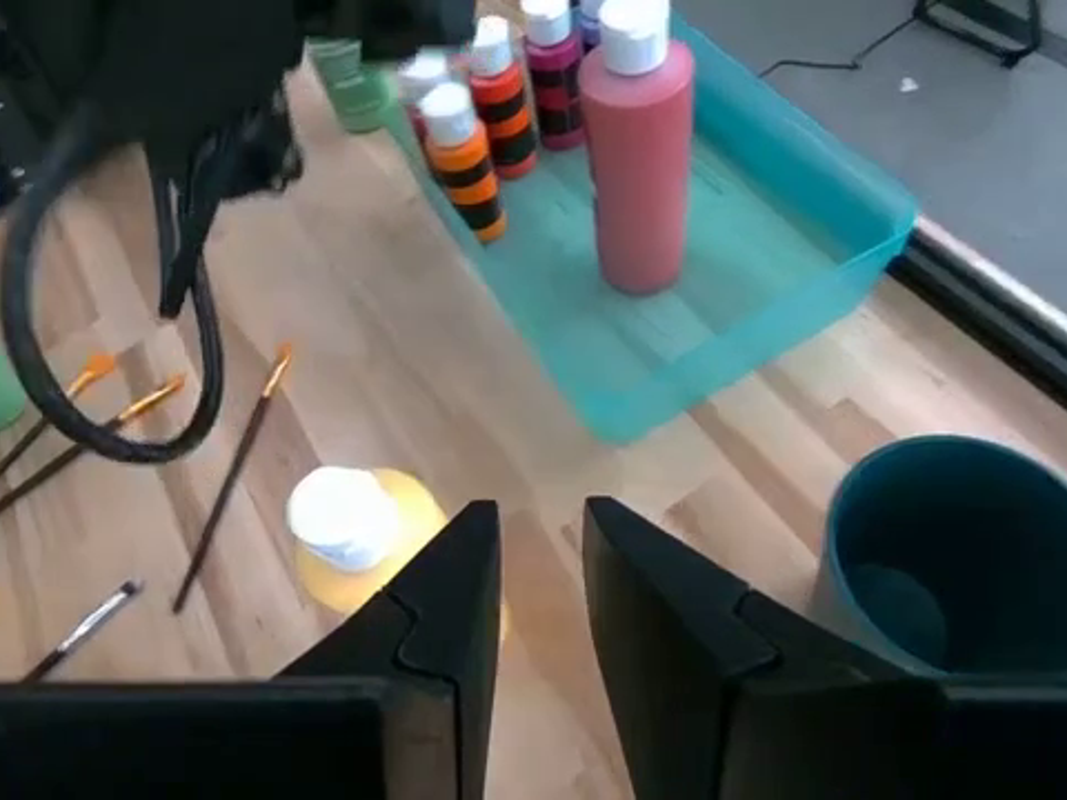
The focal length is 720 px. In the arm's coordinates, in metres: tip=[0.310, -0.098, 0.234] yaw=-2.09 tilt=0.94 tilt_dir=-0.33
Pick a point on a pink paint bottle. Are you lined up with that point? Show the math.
Pink paint bottle: at (554, 47)
Going straight down, the gripper lands at: (647, 732)
Gap right in the image ≈ -0.006 m
Gap up in the image ≈ 0.358 m
Image right, in the arm's axes = (cos(yaw), sin(yaw)) = (cos(-2.09), sin(-2.09)) = (-0.496, -0.868)
Image up, in the arm's axes = (-sin(yaw), cos(yaw)) = (0.868, -0.496)
Move = gap right · image right + gap up · image up = -0.006 · (-0.496, -0.868) + 0.358 · (0.868, -0.496) = (0.314, -0.172) m
Goal = tip + move = (0.310, -0.098) + (0.314, -0.172) = (0.624, -0.270) m
Distance to move = √(0.314² + (-0.172)²) = 0.358 m
Lined up (within 0.02 m)? 0.358 ≥ 0.02, so no
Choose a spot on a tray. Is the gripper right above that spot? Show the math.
Tray: at (803, 214)
Going straight down, the gripper lands at: (647, 732)
Gap right in the image ≈ 0.120 m
Gap up in the image ≈ 0.264 m
Image right, in the arm's axes = (cos(yaw), sin(yaw)) = (cos(-2.09), sin(-2.09)) = (-0.496, -0.868)
Image up, in the arm's axes = (-sin(yaw), cos(yaw)) = (0.868, -0.496)
Move = gap right · image right + gap up · image up = 0.120 · (-0.496, -0.868) + 0.264 · (0.868, -0.496) = (0.170, -0.235) m
Goal = tip + move = (0.310, -0.098) + (0.170, -0.235) = (0.480, -0.333) m
Distance to move = √(0.170² + (-0.235)²) = 0.290 m
Lined up (within 0.02 m)? 0.290 ≥ 0.02, so no
